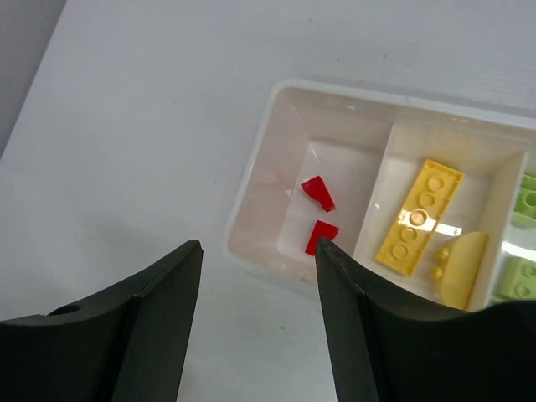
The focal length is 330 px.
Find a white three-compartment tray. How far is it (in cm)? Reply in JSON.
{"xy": [367, 140], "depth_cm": 28.4}
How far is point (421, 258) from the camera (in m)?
0.28
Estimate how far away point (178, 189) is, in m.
0.36
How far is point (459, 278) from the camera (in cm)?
23.8
